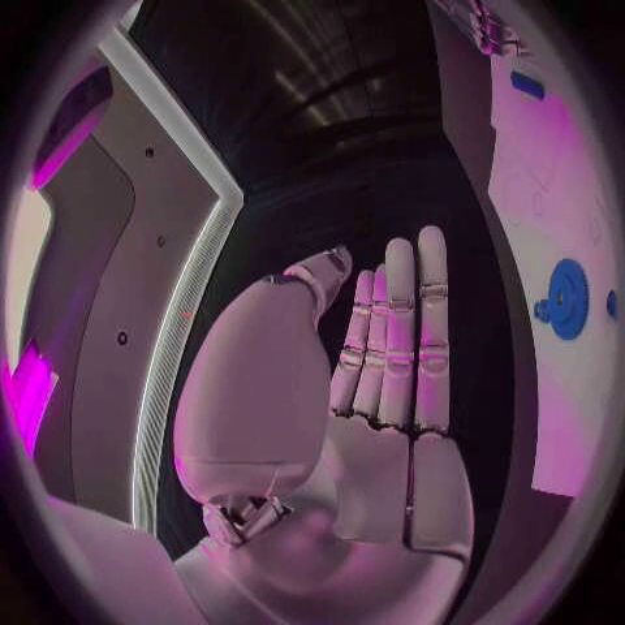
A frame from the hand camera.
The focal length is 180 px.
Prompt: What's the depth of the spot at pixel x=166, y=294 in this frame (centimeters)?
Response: 108.6 cm

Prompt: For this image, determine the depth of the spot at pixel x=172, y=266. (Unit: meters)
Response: 1.126 m

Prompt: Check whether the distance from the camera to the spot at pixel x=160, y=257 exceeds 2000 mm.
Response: Nope

